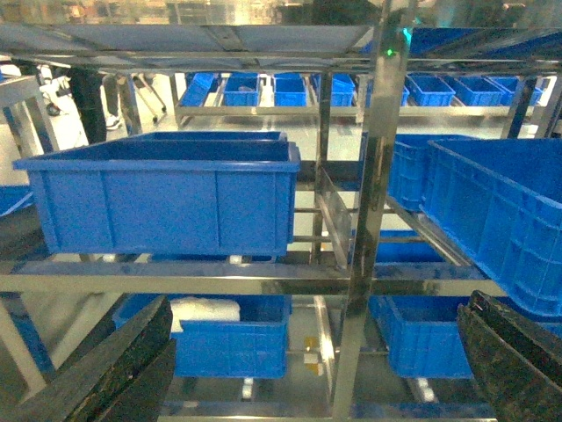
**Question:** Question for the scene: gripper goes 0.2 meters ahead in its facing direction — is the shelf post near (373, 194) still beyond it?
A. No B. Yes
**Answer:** B. Yes

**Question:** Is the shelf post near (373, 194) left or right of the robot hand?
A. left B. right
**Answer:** B. right

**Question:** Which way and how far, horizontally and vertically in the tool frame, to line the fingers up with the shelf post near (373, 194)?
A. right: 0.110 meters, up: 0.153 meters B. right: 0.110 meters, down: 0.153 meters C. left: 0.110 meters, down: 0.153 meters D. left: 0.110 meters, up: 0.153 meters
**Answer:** B. right: 0.110 meters, down: 0.153 meters

